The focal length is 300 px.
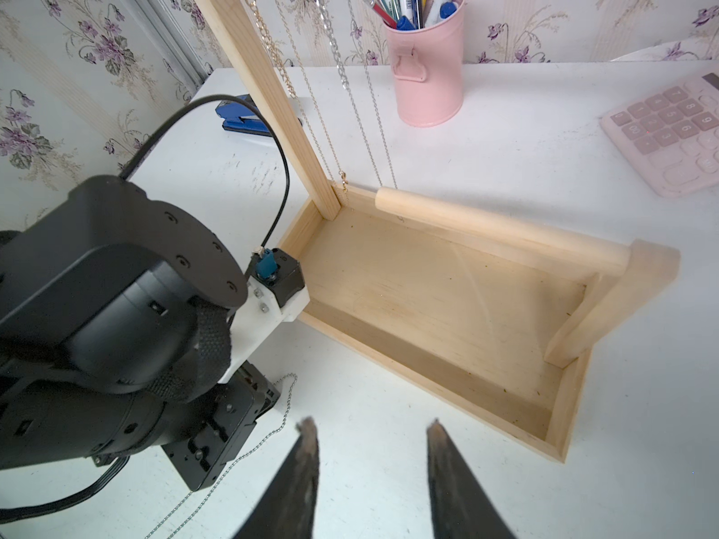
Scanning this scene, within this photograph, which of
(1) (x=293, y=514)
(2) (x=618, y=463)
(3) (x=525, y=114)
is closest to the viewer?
(1) (x=293, y=514)

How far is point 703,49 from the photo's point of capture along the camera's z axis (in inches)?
14.11

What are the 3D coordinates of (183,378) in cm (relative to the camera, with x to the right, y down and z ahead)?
(-8.3, 4.8, 14.5)

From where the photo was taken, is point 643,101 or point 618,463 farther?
point 643,101

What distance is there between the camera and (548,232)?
0.489ft

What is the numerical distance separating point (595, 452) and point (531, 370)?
64mm

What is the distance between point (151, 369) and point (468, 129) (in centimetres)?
40.4

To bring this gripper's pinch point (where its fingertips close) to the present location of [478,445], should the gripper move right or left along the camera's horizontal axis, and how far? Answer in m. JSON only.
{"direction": "right", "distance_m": 0.092}

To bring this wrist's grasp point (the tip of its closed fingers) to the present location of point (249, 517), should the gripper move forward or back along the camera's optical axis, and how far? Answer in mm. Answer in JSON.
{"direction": "back", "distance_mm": 32}

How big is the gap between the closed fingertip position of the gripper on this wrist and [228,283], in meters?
0.10

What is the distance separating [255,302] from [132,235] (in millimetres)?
111

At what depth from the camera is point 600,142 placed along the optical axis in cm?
33.0

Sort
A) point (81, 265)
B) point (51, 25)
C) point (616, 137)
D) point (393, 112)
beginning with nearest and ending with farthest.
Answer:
point (81, 265) → point (616, 137) → point (393, 112) → point (51, 25)

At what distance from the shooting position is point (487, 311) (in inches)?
11.07

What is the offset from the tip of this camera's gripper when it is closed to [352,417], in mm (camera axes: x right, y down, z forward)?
(-9, 75, 179)

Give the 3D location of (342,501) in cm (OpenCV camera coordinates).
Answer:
(-1.4, 17.7, 24.9)

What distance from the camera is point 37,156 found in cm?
49.7

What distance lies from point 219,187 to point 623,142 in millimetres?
519

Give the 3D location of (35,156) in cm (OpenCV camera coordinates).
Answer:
(-51.6, -16.8, 49.4)

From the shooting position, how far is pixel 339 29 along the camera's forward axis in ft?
1.64

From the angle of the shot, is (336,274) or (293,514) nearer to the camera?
(293,514)

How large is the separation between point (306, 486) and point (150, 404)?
0.13m

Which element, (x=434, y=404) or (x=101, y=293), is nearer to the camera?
(x=101, y=293)

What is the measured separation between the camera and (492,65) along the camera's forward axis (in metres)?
0.43

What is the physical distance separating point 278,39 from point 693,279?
661 millimetres

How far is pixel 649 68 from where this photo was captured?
35.7cm

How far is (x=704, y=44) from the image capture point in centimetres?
35.5
